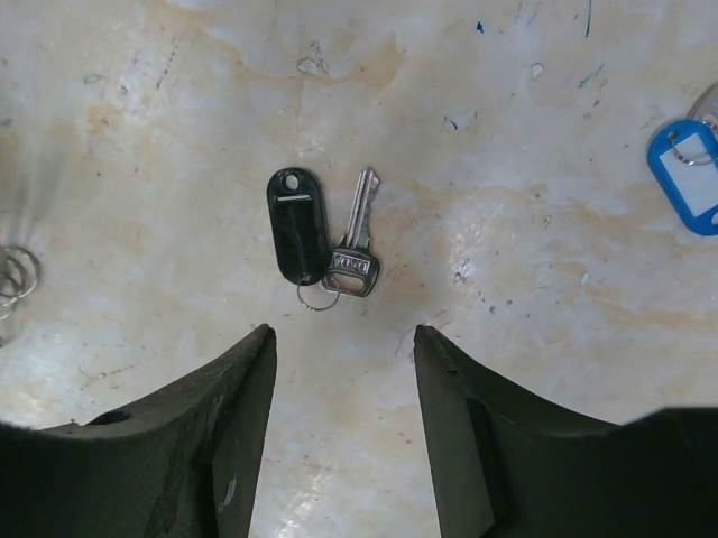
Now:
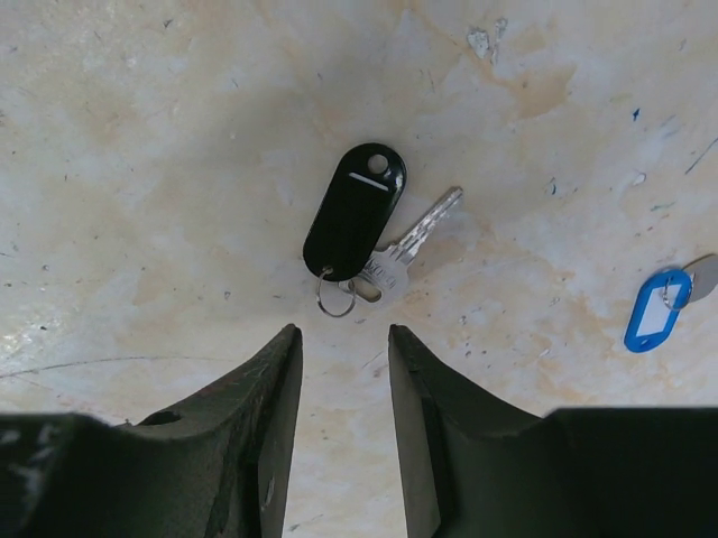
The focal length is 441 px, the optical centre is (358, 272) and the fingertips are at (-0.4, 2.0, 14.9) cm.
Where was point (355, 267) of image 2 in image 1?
[323, 266]
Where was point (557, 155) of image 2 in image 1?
[432, 98]
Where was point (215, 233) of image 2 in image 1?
[221, 283]
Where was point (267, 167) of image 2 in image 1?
[227, 223]
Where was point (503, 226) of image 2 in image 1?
[431, 178]
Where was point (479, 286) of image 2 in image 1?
[450, 239]
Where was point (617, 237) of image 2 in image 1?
[563, 129]
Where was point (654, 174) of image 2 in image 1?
[550, 57]
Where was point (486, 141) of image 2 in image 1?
[363, 123]
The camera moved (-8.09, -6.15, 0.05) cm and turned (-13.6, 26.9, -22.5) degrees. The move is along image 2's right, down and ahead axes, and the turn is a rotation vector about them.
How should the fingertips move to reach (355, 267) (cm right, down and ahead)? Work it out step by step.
Same point in image 1: (323, 266)
Lens distortion: small
Without the rotation = (323, 266) rotated by (13.6, -26.9, 22.5) degrees = (117, 87)
Disparity in x = 117 - 355 = -238 px
Pixels from centre = 117 - 358 = -241 px
Depth = (focal length × move right - pixels from centre × move ahead) / disparity = (441 × (-8.09) - (-241) × 0.05) / (-238) = (-3567.69 - (-12.05)) / (-238) = -3555.64 / (-238) = 14.9 cm
Right of the camera = (x - centre x) × depth / focal length = (355 - 358) × 14.9 / 441 = -0.1 cm
Down from the camera = (y - centre y) × depth / focal length = (267 - 272) × 14.9 / 441 = -0.2 cm
Offset = (right, down, depth) - fingertips = (-0.1, -0.2, 14.9) - (-0.4, 2.0, 14.9) = (0.3, -2.2, 0.0) cm
Is that point where the fingertips would close? no
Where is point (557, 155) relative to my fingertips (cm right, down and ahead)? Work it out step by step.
Same point in image 1: (432, 98)
Lens distortion: small
Without the rotation = (432, 98) rotated by (13.6, -26.9, 22.5) degrees = (314, -29)
Disparity in x = 314 - 557 = -243 px
Pixels from centre = 314 - 358 = -44 px
Depth = (focal length × move right - pixels from centre × move ahead) / disparity = (441 × (-8.09) - (-44) × 0.05) / (-243) = (-3567.69 - (-2.2)) / (-243) = -3565.49 / (-243) = 14.7 cm
Right of the camera = (x - centre x) × depth / focal length = (557 - 358) × 14.7 / 441 = 6.6 cm
Down from the camera = (y - centre y) × depth / focal length = (155 - 272) × 14.7 / 441 = -3.9 cm
Offset = (right, down, depth) - fingertips = (6.6, -3.9, 14.7) - (-0.4, 2.0, 14.9) = (7.0, -5.9, -0.2) cm
Is that point where the fingertips would close? no
